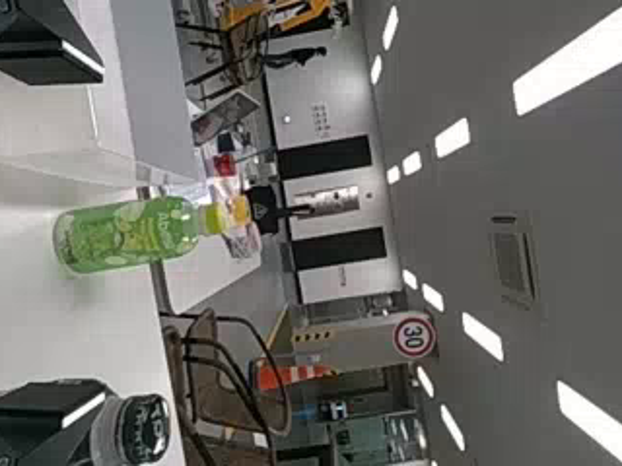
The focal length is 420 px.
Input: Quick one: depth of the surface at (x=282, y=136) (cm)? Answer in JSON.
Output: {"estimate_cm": 736.3}
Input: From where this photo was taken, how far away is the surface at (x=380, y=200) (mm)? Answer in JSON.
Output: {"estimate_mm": 7494}
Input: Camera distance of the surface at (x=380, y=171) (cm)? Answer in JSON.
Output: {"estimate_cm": 745.4}
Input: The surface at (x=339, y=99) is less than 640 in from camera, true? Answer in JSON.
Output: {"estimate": true}
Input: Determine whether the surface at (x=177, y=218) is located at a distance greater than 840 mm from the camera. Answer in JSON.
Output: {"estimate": false}
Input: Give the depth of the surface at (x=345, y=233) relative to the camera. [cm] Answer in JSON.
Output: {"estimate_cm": 750.4}
